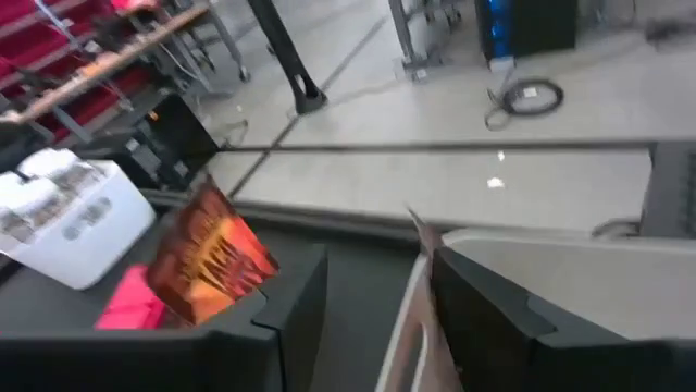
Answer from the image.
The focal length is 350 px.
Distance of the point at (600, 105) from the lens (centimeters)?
150.9 cm
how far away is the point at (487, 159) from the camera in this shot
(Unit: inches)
60.0 in
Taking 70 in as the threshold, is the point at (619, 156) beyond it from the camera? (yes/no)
no
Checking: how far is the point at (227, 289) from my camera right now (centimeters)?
22.5 cm
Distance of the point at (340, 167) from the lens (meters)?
1.899 m
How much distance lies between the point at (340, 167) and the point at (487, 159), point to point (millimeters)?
747 mm
